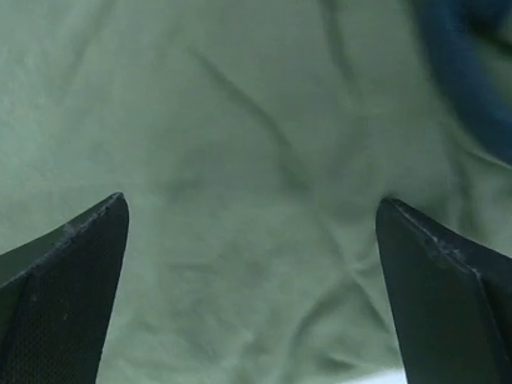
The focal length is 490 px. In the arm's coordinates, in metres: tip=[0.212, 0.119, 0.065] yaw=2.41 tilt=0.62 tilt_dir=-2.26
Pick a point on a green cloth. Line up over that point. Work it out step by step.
Green cloth: pixel (97, 23)
Spot straight below the gripper: (257, 194)
Offset right in the picture ≈ -0.051 m
Offset up in the picture ≈ 0.055 m
Picture right, in the arm's axes = (cos(yaw), sin(yaw)) = (cos(2.41), sin(2.41)) = (-0.744, 0.668)
Picture up, in the arm's axes = (-sin(yaw), cos(yaw)) = (-0.668, -0.744)
Move = offset right × picture right + offset up × picture up = -0.051 × (-0.744, 0.668) + 0.055 × (-0.668, -0.744) = (0.001, -0.075) m
New position = tip + move = (0.212, 0.119) + (0.001, -0.075) = (0.213, 0.044) m
Distance to move = √(0.001² + (-0.075)²) = 0.075 m
Lined up before moving (within 0.02 m)? 0.075 ≥ 0.02, so no
